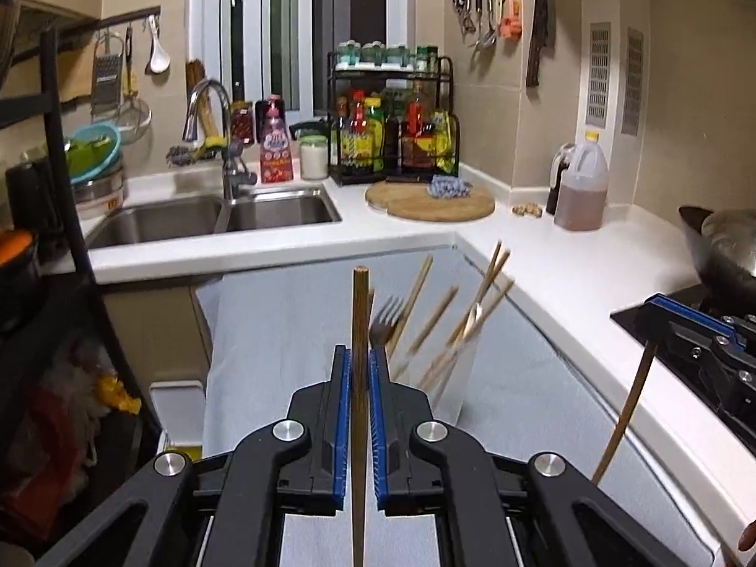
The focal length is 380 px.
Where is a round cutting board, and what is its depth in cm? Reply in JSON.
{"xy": [428, 202], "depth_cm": 95.2}
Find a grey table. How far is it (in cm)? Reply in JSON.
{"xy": [286, 328], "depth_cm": 59.6}
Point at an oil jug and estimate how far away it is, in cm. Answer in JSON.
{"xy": [579, 186], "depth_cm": 79.5}
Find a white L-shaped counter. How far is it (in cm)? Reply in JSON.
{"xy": [546, 254], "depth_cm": 72.4}
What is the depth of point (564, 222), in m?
0.85
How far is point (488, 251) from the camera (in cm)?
73.7
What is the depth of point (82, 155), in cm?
83.6
